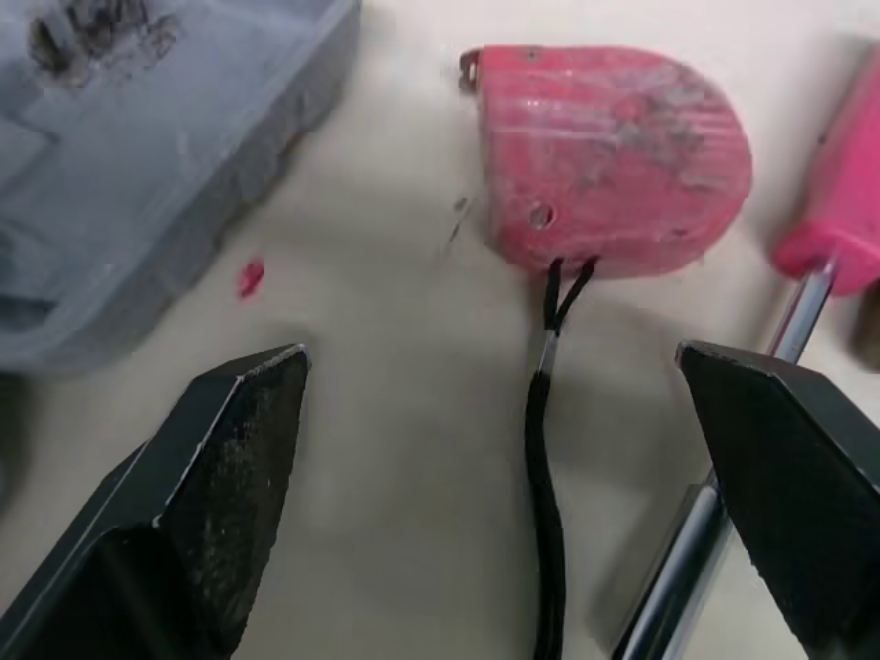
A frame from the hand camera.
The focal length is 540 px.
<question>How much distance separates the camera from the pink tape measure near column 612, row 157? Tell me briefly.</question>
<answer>12.2 centimetres, roughly.</answer>
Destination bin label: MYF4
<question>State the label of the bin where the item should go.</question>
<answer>MYF4</answer>
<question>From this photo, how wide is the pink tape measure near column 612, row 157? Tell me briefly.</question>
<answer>The pink tape measure near column 612, row 157: about 6.1 centimetres.</answer>
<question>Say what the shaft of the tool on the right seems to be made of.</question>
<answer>It seems to be made of shiny metal.</answer>
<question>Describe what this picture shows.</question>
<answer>A worn pink tape measure with a black cord lies on a pale surface between two dark gripper fingers, with a grey plastic item on the left and a pink-handled tool on the right.</answer>
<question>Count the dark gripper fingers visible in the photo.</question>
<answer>There are two dark gripper fingers.</answer>
